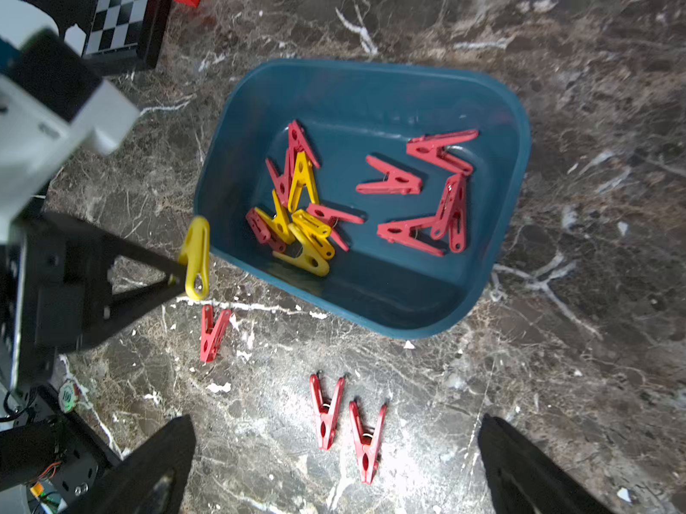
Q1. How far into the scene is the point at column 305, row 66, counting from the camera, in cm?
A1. Around 23.5 cm

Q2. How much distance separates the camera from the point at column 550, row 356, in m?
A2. Around 0.205 m

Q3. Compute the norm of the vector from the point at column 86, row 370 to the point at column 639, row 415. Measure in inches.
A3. Around 22.5 in

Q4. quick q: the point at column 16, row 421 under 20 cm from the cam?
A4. No

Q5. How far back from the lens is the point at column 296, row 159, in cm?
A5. Around 28.9 cm

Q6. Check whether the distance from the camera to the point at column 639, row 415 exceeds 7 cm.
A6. Yes

